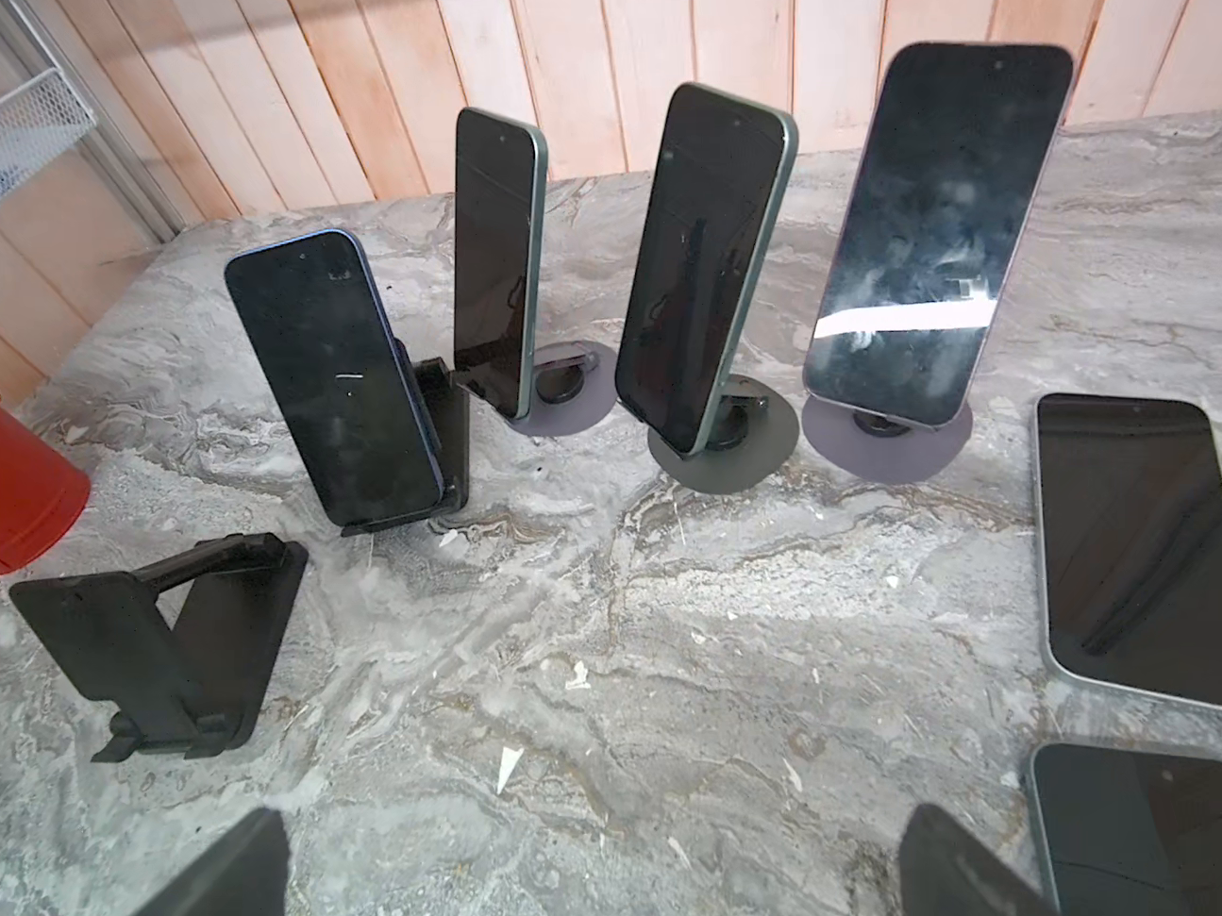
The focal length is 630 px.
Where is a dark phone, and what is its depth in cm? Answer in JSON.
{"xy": [305, 292], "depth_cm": 31.7}
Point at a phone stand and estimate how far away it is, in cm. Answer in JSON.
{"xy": [185, 677], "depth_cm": 30.1}
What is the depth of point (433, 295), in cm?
52.9
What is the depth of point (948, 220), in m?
0.272
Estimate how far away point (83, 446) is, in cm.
51.7
